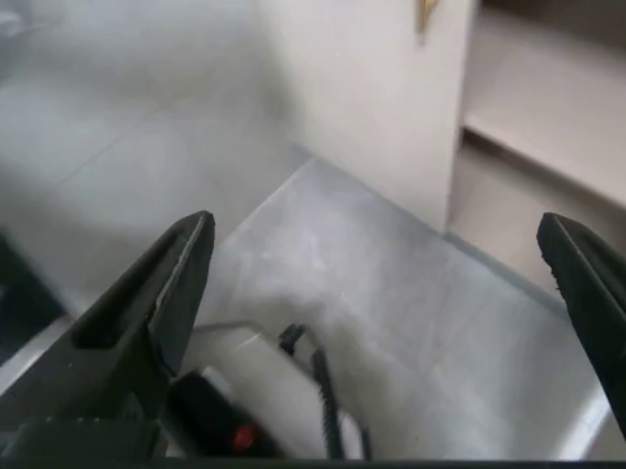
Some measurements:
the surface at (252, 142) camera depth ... 37.2 in
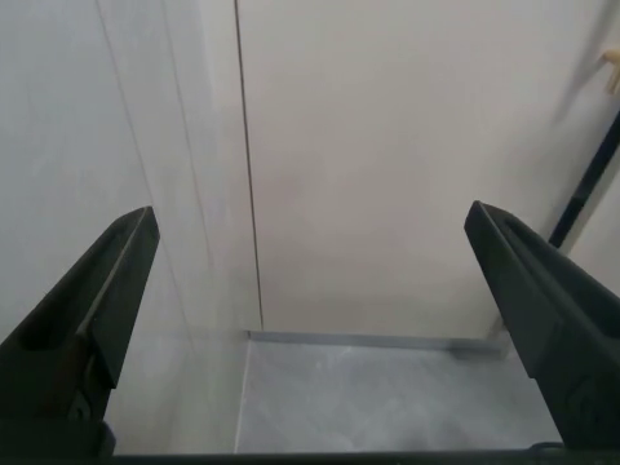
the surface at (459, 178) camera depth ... 20.5 in
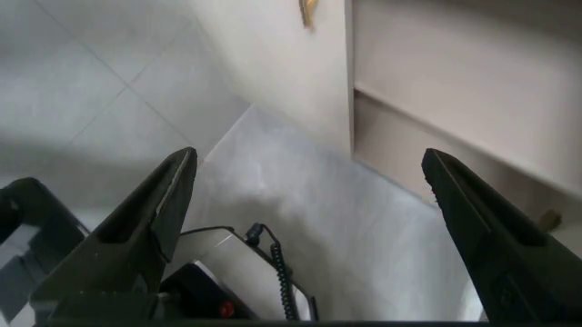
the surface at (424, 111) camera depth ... 18.7 in
